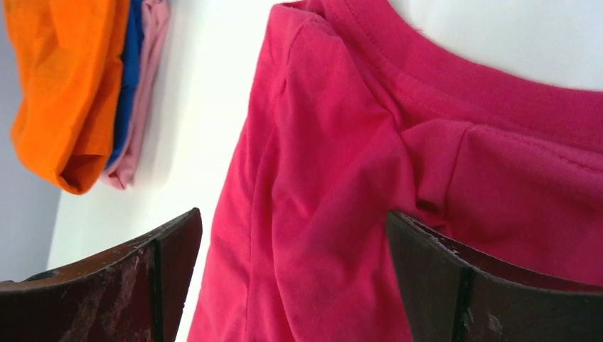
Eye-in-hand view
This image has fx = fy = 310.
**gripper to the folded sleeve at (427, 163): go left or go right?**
right

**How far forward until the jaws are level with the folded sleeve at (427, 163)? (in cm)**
1.0

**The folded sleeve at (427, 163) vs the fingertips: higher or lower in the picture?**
higher

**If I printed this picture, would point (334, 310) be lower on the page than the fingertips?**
yes

